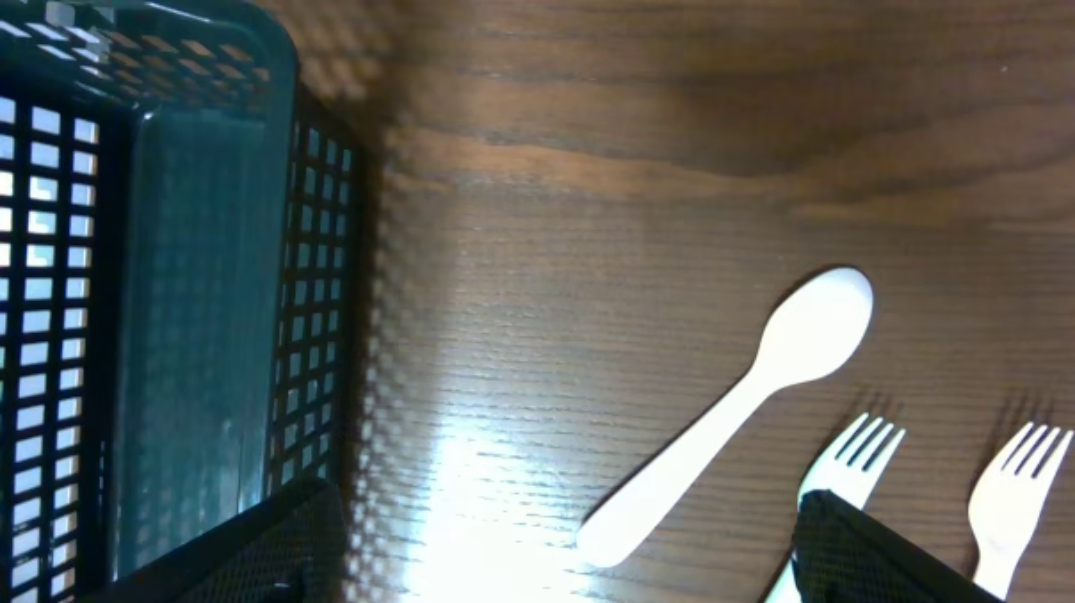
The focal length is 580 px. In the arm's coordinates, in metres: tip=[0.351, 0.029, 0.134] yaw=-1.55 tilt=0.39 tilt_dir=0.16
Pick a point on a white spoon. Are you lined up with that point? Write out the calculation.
White spoon: pixel (821, 321)
Going straight down, the gripper lands at: (586, 387)
Gap right in the picture ≈ 0.094 m
Gap up in the picture ≈ 0.028 m
Picture right, in the arm's axes = (cos(yaw), sin(yaw)) = (cos(-1.55), sin(-1.55)) = (0.021, -1.000)
Picture up, in the arm's axes = (-sin(yaw), cos(yaw)) = (1.000, 0.021)
Move = gap right * picture right + gap up * picture up = 0.094 * (0.021, -1.000) + 0.028 * (1.000, 0.021) = (0.030, -0.093) m
Target = tip + move = (0.351, 0.029) + (0.030, -0.093) = (0.381, -0.064) m
Distance to move = sqrt(0.030^2 + (-0.093)^2) = 0.098 m
Lined up (within 0.02 m)? 0.098 >= 0.02, so no
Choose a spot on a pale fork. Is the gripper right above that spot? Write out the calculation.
Pale fork: pixel (1010, 491)
Going straight down, the gripper lands at: (586, 387)
Gap right in the picture ≈ 0.169 m
Gap up in the picture ≈ -0.040 m
Picture right, in the arm's axes = (cos(yaw), sin(yaw)) = (cos(-1.55), sin(-1.55)) = (0.021, -1.000)
Picture up, in the arm's axes = (-sin(yaw), cos(yaw)) = (1.000, 0.021)
Move = gap right * picture right + gap up * picture up = 0.169 * (0.021, -1.000) + (-0.040) * (1.000, 0.021) = (-0.036, -0.170) m
Target = tip + move = (0.351, 0.029) + (-0.036, -0.170) = (0.315, -0.141) m
Distance to move = sqrt((-0.036)^2 + (-0.170)^2) = 0.174 m
Lined up (within 0.02 m)? 0.174 >= 0.02, so no
